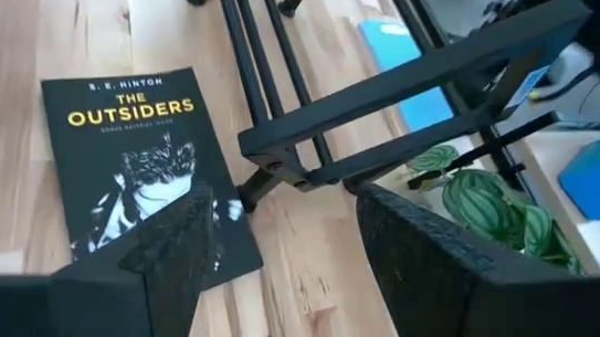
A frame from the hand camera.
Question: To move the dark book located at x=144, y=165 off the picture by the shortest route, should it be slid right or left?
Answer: Left

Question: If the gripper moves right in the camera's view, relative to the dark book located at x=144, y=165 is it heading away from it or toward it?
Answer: Away from it

